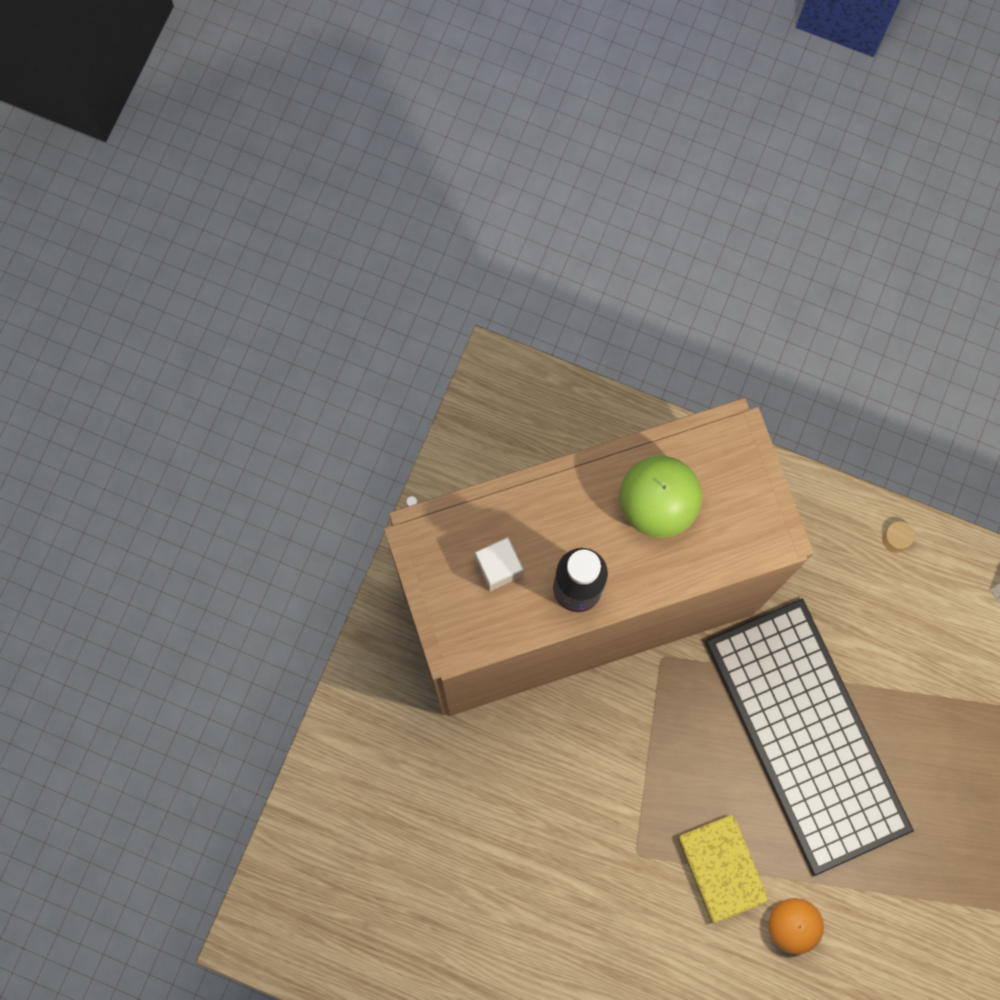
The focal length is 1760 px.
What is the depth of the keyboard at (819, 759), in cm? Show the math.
True size: about 29.9 cm
Edge pixels: (755, 619), (863, 853)
Size in the image = sqrt((863 - 755)^2 + (853 - 619)^2) = 258 px
Depth = focal length * true size / size in the image = 1760 * 29.9 / 258 = 204.0 cm
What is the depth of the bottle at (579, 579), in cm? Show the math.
True size: about 4.7 cm
Edge pixels: (556, 572), (603, 587)
Size in the image = sqrt((603 - 556)^2 + (587 - 572)^2) = 49 px
Depth = focal length * true size / size in the image = 1760 * 4.7 / 49 = 168.8 cm
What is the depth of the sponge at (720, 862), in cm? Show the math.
True size: about 10.6 cm
Edge pixels: (705, 825), (740, 912)
Size in the image = sqrt((740 - 705)^2 + (912 - 825)^2) = 94 px
Depth = focal length * true size / size in the image = 1760 * 10.6 / 94 = 198.5 cm
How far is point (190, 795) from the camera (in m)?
2.805
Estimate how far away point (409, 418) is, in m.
2.941
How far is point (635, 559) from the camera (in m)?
1.757
